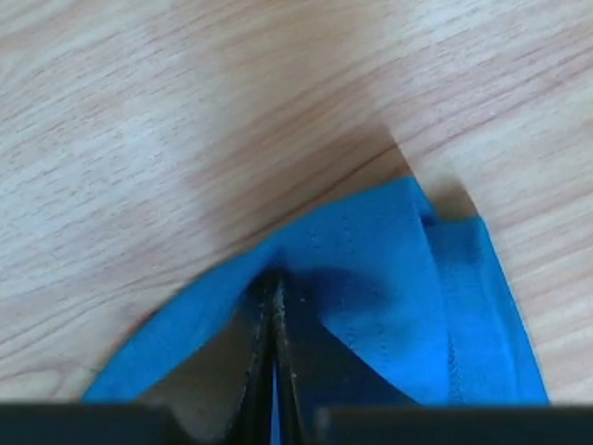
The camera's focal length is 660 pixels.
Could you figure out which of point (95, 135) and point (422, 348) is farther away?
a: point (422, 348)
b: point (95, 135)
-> a
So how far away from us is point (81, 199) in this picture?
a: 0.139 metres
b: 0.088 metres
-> a
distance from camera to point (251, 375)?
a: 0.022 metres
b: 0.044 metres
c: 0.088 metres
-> c
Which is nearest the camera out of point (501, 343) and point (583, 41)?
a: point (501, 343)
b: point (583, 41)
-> b
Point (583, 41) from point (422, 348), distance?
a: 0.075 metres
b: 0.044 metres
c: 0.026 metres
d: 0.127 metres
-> a
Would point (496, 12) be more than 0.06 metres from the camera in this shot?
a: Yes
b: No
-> a
